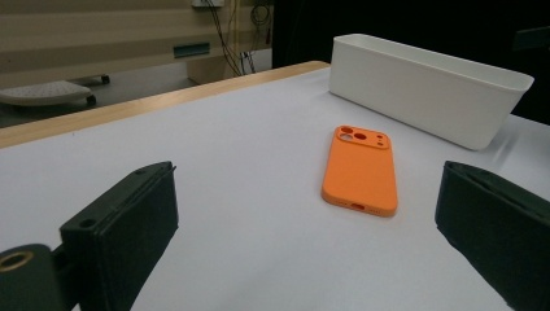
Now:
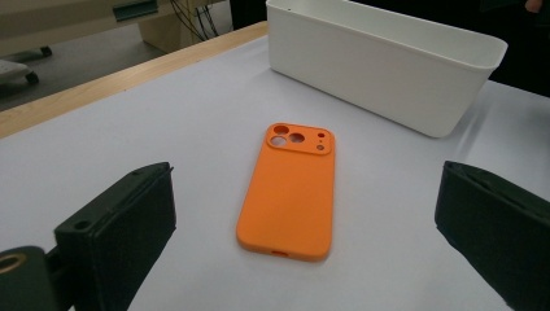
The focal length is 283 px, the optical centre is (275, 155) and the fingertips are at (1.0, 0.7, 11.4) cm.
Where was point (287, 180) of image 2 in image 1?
[357, 161]
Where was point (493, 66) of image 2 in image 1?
[523, 89]
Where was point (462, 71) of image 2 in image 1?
[496, 92]
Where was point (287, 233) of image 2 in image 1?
[362, 193]
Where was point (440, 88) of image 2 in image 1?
[478, 106]
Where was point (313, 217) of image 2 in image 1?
[381, 185]
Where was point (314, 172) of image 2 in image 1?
[377, 159]
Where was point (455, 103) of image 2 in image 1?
[492, 118]
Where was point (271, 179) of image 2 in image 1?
[344, 159]
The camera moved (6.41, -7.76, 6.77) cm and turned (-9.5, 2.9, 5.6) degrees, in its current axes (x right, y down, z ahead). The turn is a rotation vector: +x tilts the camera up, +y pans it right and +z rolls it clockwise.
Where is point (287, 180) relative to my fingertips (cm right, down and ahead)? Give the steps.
Match in image 1: (357, 161)
Lens distortion: small
With the camera's turn undone = (357, 161) rotated by (9.5, -2.9, -5.6) degrees = (340, 107)
Parallax in y = 107 − 180 = -73 px
Pixels from centre = 107 − 155 = -48 px
Depth = (focal length × move down − pixels from centre × move ahead) / parallax = (283 × (-7.76) − (-48) × 6.77) / (-73) = (-2196.08 − (-324.96)) / (-73) = -1871.12 / (-73) = 25.6 cm
Right of the camera = (x − centre x) × depth / focal length = (287 − 275) × 25.6 / 283 = 1.1 cm
Down from the camera = (y − centre y) × depth / focal length = (180 − 155) × 25.6 / 283 = 2.3 cm
Offset = (right, down, depth) − fingertips = (1.1, 2.3, 25.6) − (1.0, 0.7, 11.4) = (0.1, 1.6, 14.2) cm
If I closed now, would that point be between the fingertips? no
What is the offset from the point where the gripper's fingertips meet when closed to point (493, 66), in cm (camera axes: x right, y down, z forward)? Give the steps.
Match in image 1: (523, 89)
Lens distortion: small
With the camera's turn undone = (523, 89) rotated by (9.5, -2.9, -5.6) degrees = (503, 17)
Parallax in y = 17 − 66 = -49 px
Pixels from centre = 17 − 155 = -138 px
Depth = (focal length × move down − pixels from centre × move ahead) / parallax = (283 × (-7.76) − (-138) × 6.77) / (-49) = (-2196.08 − (-934.26)) / (-49) = -1261.82 / (-49) = 25.8 cm
Right of the camera ≈ 20.1 cm
Down from the camera ≈ -8.3 cm
Offset = (right, down, depth) − fingertips = (20.1, -8.3, 25.8) − (1.0, 0.7, 11.4) = (19.1, -9.0, 14.4) cm
If I closed now, would that point be between the fingertips? no
